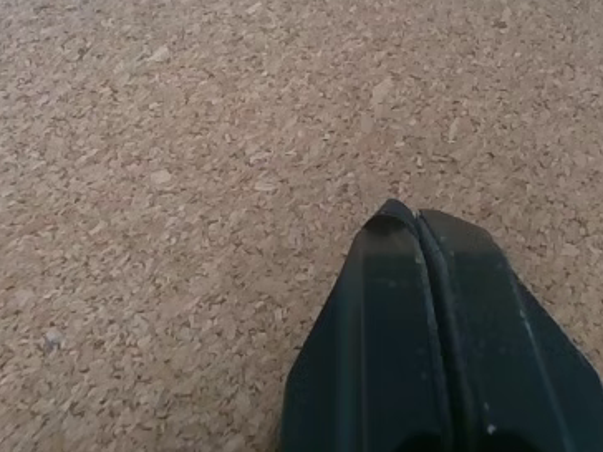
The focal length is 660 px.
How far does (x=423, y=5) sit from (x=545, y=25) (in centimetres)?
2.8

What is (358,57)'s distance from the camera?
0.134 m

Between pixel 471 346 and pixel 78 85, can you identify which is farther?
pixel 78 85

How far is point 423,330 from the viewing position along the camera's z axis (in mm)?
71

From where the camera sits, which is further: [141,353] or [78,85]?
[78,85]

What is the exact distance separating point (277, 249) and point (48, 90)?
6.3cm

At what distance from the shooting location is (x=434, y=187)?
11.1cm

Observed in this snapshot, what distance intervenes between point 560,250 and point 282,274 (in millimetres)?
45

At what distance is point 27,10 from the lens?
0.497ft

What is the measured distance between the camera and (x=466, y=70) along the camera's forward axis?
129 millimetres

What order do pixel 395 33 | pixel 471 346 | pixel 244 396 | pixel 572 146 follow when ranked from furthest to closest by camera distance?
pixel 395 33
pixel 572 146
pixel 244 396
pixel 471 346

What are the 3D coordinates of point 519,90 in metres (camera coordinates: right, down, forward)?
(0.043, -0.027, 0.125)

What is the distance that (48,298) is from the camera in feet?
0.342

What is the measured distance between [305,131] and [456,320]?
0.198 feet

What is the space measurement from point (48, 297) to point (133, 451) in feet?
0.096

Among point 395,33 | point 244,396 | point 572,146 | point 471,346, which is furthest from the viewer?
point 395,33

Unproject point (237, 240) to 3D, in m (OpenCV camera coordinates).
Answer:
(-0.010, 0.002, 0.108)

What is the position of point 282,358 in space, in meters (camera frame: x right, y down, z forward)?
(-0.002, 0.019, 0.095)

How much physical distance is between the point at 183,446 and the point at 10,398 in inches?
1.02

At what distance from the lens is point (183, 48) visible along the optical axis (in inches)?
5.47

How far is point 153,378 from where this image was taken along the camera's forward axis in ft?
0.312

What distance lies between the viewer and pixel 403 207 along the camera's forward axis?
10.5cm

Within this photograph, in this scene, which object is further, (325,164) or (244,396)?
(325,164)
